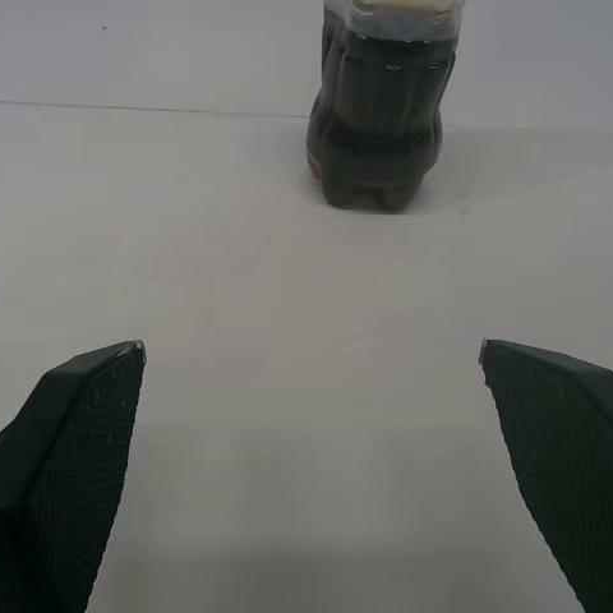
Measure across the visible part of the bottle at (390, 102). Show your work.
True size ≈ 4.8 cm
Endpoints: (318, 92), (439, 109)
Size in pixels = √((439 - 318)² + (109 - 92)²) = 122 px
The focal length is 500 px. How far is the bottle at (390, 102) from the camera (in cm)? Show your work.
Distance = focal length × true size / size in pixels = 500 × 4.8 / 122 = 19.7 cm
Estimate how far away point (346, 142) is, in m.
0.200
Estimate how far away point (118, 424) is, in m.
0.086
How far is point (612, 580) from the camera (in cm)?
6.5
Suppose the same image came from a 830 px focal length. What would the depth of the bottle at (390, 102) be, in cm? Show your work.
Distance = focal length × true size / size in pixels = 830 × 4.8 / 122 = 32.7 cm
